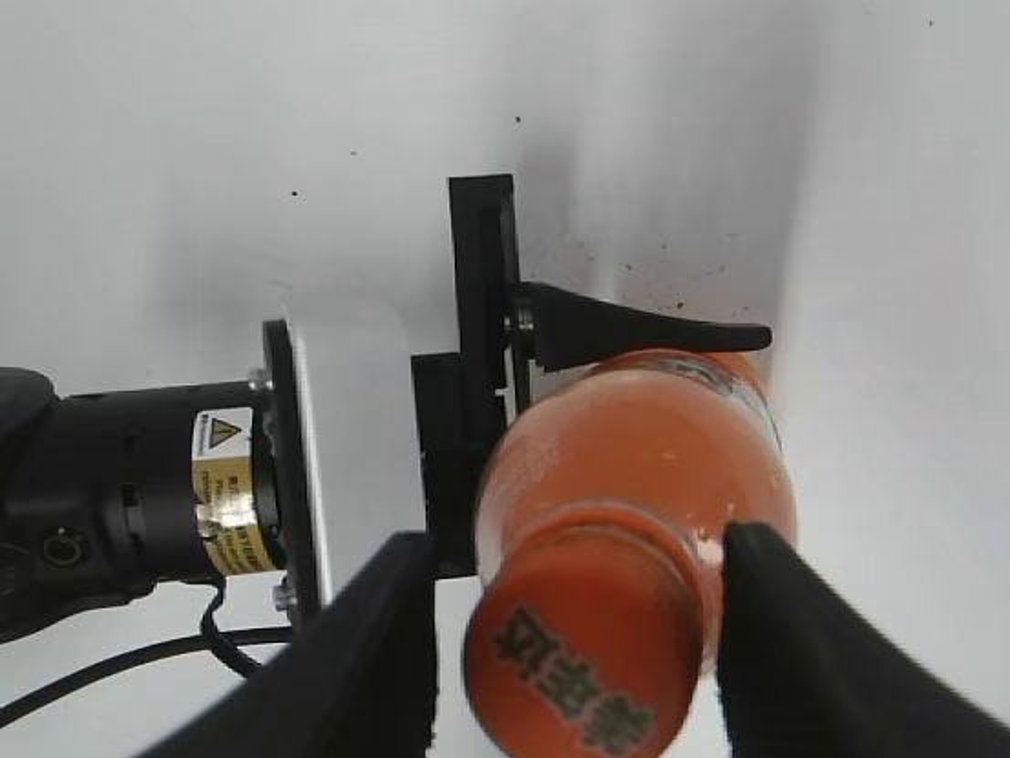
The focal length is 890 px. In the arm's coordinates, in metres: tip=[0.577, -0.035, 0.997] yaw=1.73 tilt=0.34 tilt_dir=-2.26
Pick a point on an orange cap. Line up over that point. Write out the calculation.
Orange cap: pixel (581, 649)
Where the gripper would land: (580, 591)
Gap right in the picture ~ 0.004 m
Gap up in the picture ~ 0.002 m
Picture right, in the arm's axes = (cos(yaw), sin(yaw)) = (cos(1.73), sin(1.73)) = (-0.159, 0.987)
Picture up, in the arm's axes = (-sin(yaw), cos(yaw)) = (-0.987, -0.159)
Move = gap right * picture right + gap up * picture up = 0.004 * (-0.159, 0.987) + 0.002 * (-0.987, -0.159) = (-0.003, 0.004) m
Goal = tip + move = (0.577, -0.035) + (-0.003, 0.004) = (0.574, -0.031) m
Length of the move = sqrt((-0.003)**2 + 0.004**2) = 0.005 m
Lined up to begin with (within 0.02 m)? 0.005 < 0.02, so yes
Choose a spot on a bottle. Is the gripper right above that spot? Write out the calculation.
Bottle: pixel (618, 479)
Where the gripper would land: (580, 591)
Gap right in the picture ~ 0.003 m
Gap up in the picture ~ 0.013 m
Picture right, in the arm's axes = (cos(yaw), sin(yaw)) = (cos(1.73), sin(1.73)) = (-0.159, 0.987)
Picture up, in the arm's axes = (-sin(yaw), cos(yaw)) = (-0.987, -0.159)
Move = gap right * picture right + gap up * picture up = 0.003 * (-0.159, 0.987) + 0.013 * (-0.987, -0.159) = (-0.013, 0.001) m
Goal = tip + move = (0.577, -0.035) + (-0.013, 0.001) = (0.564, -0.034) m
Length of the move = sqrt((-0.013)**2 + 0.001**2) = 0.013 m
Lined up (within 0.02 m)? 0.013 < 0.02, so yes
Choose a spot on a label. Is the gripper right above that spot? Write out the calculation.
Label: pixel (221, 439)
Where the gripper would land: (580, 591)
Gap right in the picture ~ -0.111 m
Gap up in the picture ~ -0.001 m
Picture right, in the arm's axes = (cos(yaw), sin(yaw)) = (cos(1.73), sin(1.73)) = (-0.159, 0.987)
Picture up, in the arm's axes = (-sin(yaw), cos(yaw)) = (-0.987, -0.159)
Move = gap right * picture right + gap up * picture up = -0.111 * (-0.159, 0.987) + (-0.001) * (-0.987, -0.159) = (0.019, -0.109) m
Goal = tip + move = (0.577, -0.035) + (0.019, -0.109) = (0.596, -0.144) m
Length of the move = sqrt(0.019**2 + (-0.109)**2) = 0.111 m
Lined up (within 0.02 m)? 0.111 >= 0.02, so no
